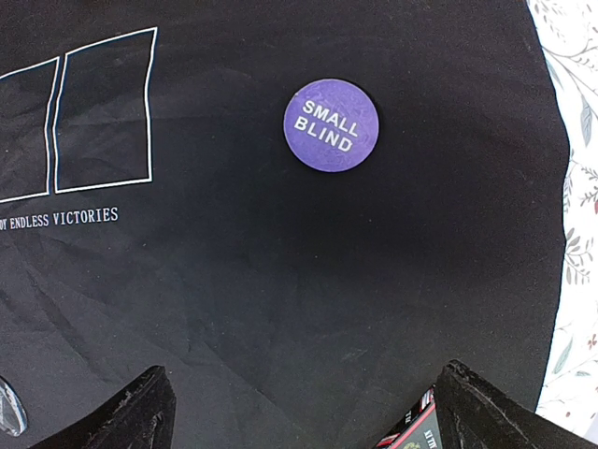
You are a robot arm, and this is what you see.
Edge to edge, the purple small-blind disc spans 4.7 cm.
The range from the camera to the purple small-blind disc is 15.0 cm.
